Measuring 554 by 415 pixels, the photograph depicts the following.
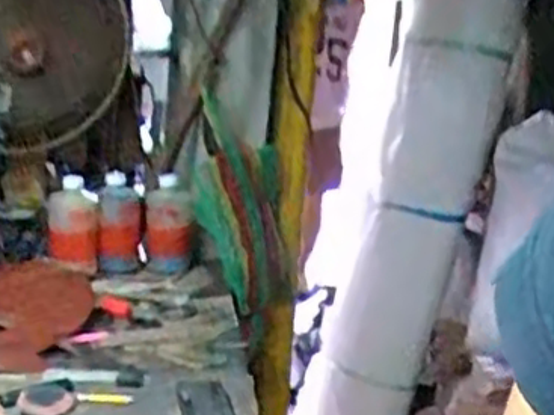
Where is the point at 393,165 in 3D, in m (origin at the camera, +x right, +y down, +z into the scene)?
(0.311, -0.113, 2.403)

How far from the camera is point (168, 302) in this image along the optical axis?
1309 millimetres

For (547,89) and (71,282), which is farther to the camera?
(547,89)

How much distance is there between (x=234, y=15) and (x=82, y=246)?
45.9 centimetres

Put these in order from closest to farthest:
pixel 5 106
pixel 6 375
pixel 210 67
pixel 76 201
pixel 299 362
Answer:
pixel 6 375 → pixel 5 106 → pixel 76 201 → pixel 210 67 → pixel 299 362

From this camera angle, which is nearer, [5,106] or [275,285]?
[5,106]

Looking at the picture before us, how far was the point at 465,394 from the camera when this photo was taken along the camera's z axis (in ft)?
7.411

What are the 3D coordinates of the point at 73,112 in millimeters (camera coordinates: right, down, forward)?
(-340, -159, 1474)

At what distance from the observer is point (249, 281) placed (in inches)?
55.65

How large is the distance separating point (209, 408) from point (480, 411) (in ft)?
4.710

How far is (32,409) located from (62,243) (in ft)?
1.752

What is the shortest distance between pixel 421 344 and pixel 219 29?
4.350 feet

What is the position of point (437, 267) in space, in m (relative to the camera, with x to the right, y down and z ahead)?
(0.441, 0.167, 2.485)

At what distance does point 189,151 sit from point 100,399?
1.953 ft

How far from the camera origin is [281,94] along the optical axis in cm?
148.8

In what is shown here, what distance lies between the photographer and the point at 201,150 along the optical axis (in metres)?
1.477

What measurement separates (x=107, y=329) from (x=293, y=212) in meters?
0.624

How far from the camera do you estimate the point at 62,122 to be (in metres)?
1.483

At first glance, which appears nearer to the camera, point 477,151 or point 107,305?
point 107,305

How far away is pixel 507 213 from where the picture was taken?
7.284 feet

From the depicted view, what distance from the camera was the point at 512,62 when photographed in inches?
98.84

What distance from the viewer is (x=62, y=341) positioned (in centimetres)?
112.4

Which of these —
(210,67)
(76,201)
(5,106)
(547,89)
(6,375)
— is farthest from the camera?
(547,89)
